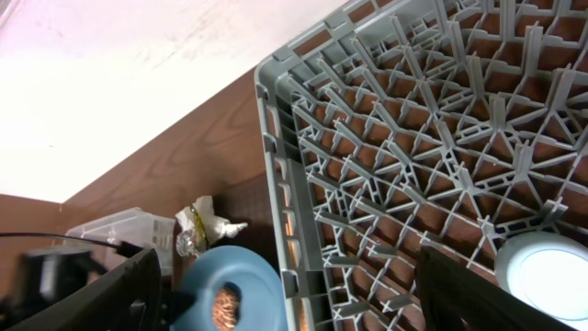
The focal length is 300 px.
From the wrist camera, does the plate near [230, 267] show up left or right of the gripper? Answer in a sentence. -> To line up with the plate near [230, 267], the gripper must shift left.
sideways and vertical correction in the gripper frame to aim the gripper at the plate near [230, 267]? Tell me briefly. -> The gripper should go 10.2 cm left and 28.6 cm down.
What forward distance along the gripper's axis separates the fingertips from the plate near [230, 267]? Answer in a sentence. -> Depth-wise, along the approach, the plate near [230, 267] lies in front of the fingers by 30.2 cm.
